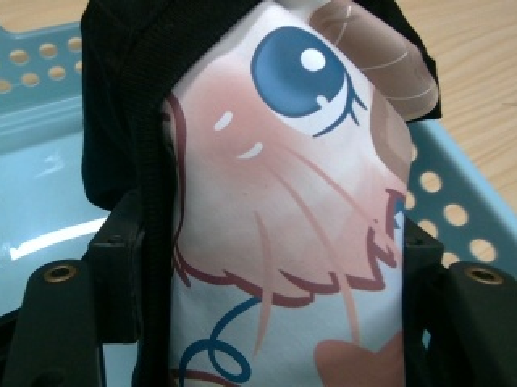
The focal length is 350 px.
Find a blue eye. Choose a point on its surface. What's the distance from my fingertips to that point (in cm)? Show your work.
Where the fingertips would meet: pixel (249, 216), depth ≈ 11.4 cm
Blue eye: pixel (301, 78), depth ≈ 6.2 cm
Forward = object depth − fingertip depth = 6.2 − 11.4 = -5.2 cm
Right of the fingertips ≈ 0.5 cm
Down from the fingertips ≈ -2.8 cm
Straight-line distance = √(forward² + right² + down²) = √((-5.2)² + 0.5² + (-2.8)²) = 5.9 cm
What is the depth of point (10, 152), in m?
0.201
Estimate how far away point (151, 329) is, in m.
0.074
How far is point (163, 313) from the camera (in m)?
0.074
